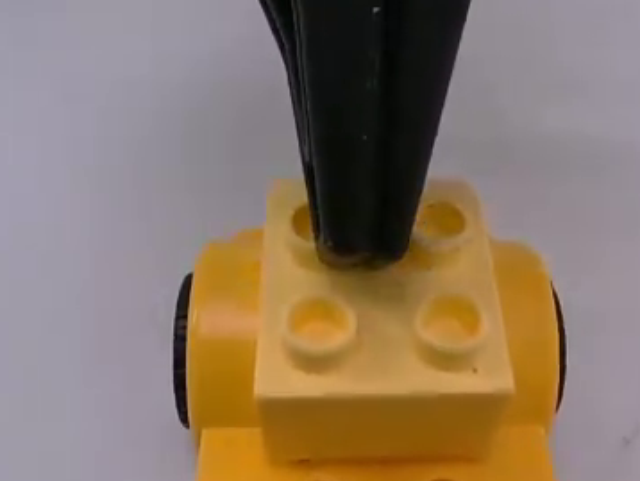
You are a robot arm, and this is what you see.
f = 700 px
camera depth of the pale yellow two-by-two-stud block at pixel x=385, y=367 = 8.6 cm
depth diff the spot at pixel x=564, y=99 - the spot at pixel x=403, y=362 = 10.9 cm
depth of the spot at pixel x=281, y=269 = 9.5 cm
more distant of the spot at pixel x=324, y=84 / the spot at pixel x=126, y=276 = The spot at pixel x=126, y=276
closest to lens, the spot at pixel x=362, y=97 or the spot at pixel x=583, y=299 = The spot at pixel x=362, y=97
